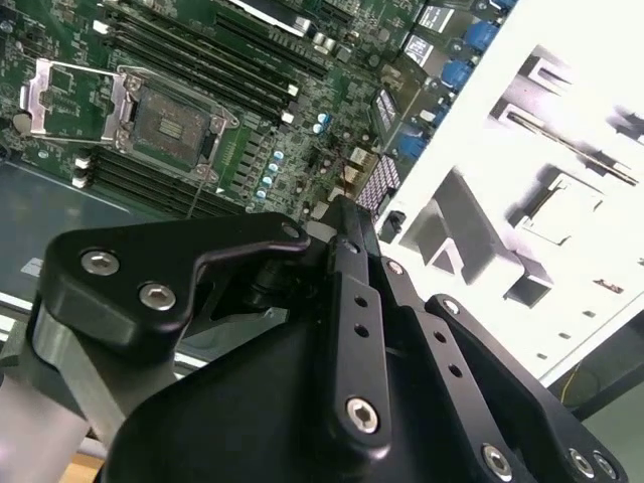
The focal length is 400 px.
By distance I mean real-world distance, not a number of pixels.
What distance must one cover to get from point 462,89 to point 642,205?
0.328 meters

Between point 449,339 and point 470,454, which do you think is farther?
point 449,339

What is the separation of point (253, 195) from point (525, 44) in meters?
0.259

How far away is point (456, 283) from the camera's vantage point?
17.17 inches

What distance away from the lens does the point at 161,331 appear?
6.6 centimetres

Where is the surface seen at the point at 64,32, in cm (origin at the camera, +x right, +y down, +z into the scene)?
(-19.7, -15.9, 30.3)

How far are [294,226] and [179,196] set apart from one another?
11.37 inches

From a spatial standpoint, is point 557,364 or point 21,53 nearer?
point 21,53

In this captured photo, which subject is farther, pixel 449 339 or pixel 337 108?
pixel 337 108

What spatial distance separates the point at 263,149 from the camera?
34.6 centimetres

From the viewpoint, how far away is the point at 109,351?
6.8 cm

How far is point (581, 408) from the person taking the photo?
1786mm

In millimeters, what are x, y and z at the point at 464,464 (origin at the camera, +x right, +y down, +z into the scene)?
(23, 36, 63)

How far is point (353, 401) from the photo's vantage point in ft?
0.211

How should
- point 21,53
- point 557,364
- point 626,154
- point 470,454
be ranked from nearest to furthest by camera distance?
point 470,454 < point 21,53 < point 626,154 < point 557,364

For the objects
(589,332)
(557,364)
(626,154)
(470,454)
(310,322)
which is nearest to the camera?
(470,454)

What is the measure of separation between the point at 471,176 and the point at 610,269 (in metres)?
0.202

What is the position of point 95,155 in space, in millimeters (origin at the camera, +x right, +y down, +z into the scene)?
(-199, -74, 349)

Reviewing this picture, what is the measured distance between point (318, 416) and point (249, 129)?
30.8 centimetres

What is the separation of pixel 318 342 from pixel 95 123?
344mm

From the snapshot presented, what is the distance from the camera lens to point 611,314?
45.4cm

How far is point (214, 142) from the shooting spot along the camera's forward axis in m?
0.337

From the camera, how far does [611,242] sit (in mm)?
404
